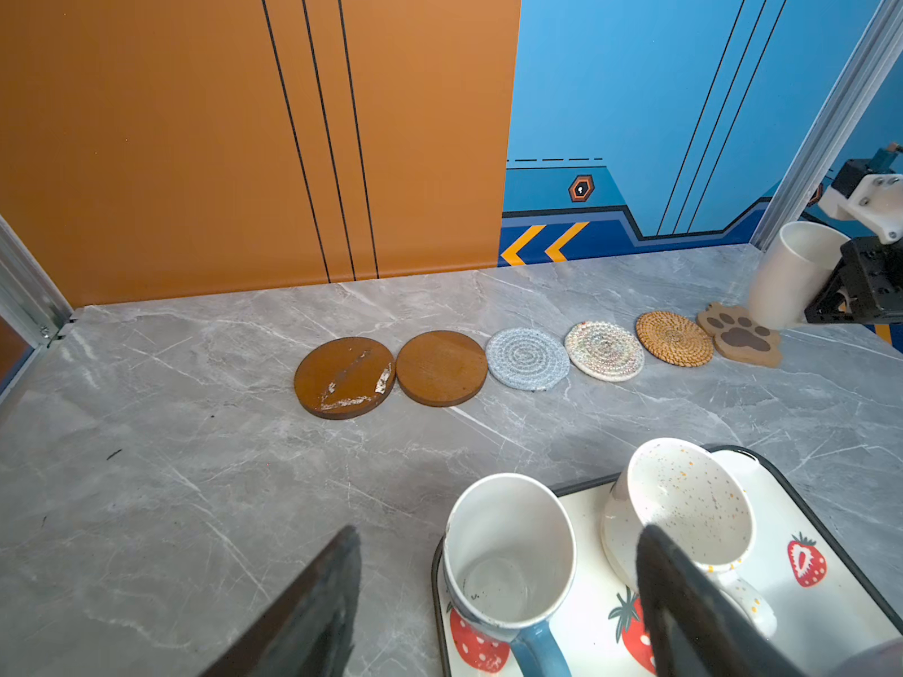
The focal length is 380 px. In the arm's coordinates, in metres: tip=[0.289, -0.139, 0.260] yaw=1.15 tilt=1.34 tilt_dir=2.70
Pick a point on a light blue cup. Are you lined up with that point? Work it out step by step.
Light blue cup: pixel (508, 544)
Spot straight below the gripper: below the picture
Error right in the picture ≈ 0.032 m
Error up in the picture ≈ 0.089 m
Picture right, in the arm's axes = (cos(yaw), sin(yaw)) = (cos(1.15), sin(1.15)) = (0.408, 0.913)
Picture up, in the arm's axes = (-sin(yaw), cos(yaw)) = (-0.913, 0.408)
Move = error right × picture right + error up × picture up = 0.032 × (0.408, 0.913) + 0.089 × (-0.913, 0.408) = (-0.068, 0.066) m
Target = tip + move = (0.289, -0.139) + (-0.068, 0.066) = (0.221, -0.073) m
Distance to move = √((-0.068)² + 0.066²) = 0.095 m
Lined up (within 0.02 m)? 0.095 ≥ 0.02, so no
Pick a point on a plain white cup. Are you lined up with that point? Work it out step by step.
Plain white cup: pixel (798, 264)
Spot straight below the gripper: below the picture
Error right in the picture ≈ 0.323 m
Error up in the picture ≈ 0.302 m
Picture right, in the arm's axes = (cos(yaw), sin(yaw)) = (cos(1.15), sin(1.15)) = (0.408, 0.913)
Picture up, in the arm's axes = (-sin(yaw), cos(yaw)) = (-0.913, 0.408)
Move = error right × picture right + error up × picture up = 0.323 × (0.408, 0.913) + 0.302 × (-0.913, 0.408) = (-0.144, 0.418) m
Target = tip + move = (0.289, -0.139) + (-0.144, 0.418) = (0.145, 0.279) m
Distance to move = √((-0.144)² + 0.418²) = 0.442 m
Lined up (within 0.02 m)? 0.442 ≥ 0.02, so no
